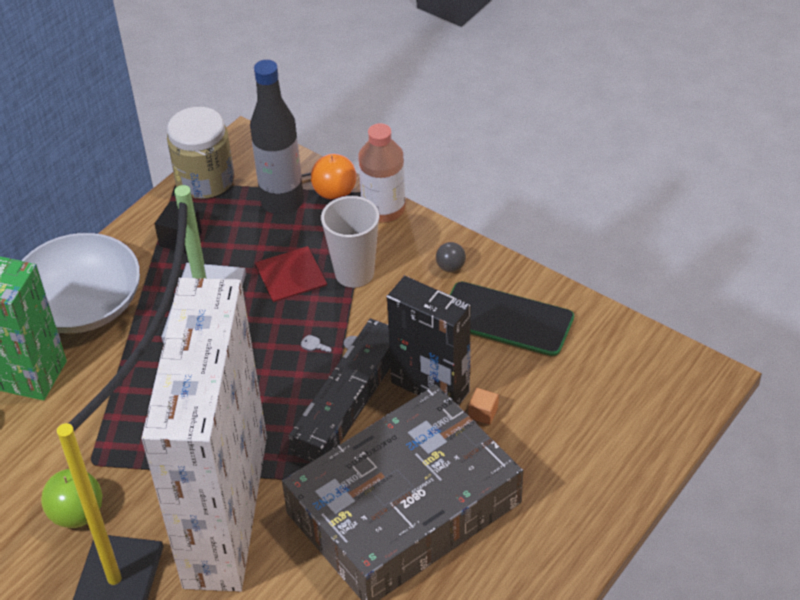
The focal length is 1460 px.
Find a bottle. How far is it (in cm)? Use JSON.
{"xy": [383, 173], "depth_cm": 190.1}
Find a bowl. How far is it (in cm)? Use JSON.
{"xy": [86, 279], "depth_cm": 191.0}
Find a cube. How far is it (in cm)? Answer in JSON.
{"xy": [483, 406], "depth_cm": 172.0}
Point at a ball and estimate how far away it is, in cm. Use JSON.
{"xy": [450, 257], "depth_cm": 187.6}
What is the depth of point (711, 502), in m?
2.655
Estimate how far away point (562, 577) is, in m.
1.594
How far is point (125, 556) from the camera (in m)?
1.609
